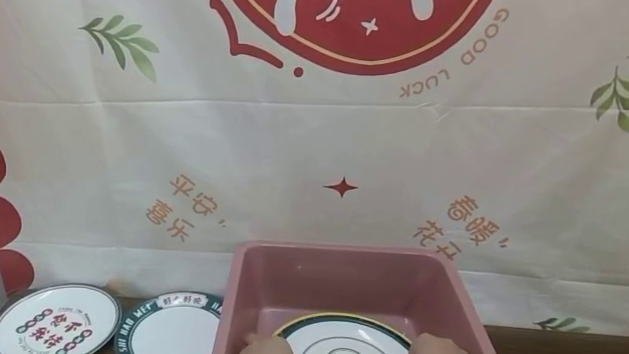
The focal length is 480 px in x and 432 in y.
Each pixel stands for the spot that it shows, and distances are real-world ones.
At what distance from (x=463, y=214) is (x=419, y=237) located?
0.220 ft

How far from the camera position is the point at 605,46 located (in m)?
0.579

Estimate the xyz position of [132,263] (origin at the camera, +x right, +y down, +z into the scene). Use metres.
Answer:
(-0.280, 0.149, 0.698)

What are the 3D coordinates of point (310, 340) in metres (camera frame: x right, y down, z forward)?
(-0.007, 0.235, 0.618)

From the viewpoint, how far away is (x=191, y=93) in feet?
1.891

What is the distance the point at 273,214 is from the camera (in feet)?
2.214

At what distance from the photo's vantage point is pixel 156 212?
0.653m

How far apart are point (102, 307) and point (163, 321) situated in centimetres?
29.2

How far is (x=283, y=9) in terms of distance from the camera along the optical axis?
20.83 inches

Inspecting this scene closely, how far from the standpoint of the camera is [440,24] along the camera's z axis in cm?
55.2

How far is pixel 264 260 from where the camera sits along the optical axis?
0.695 meters

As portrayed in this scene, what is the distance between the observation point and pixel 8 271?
675 mm

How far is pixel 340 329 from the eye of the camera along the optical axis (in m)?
0.640

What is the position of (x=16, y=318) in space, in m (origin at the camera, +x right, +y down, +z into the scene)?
(-0.435, 0.231, 0.632)

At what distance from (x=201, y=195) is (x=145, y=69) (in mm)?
205
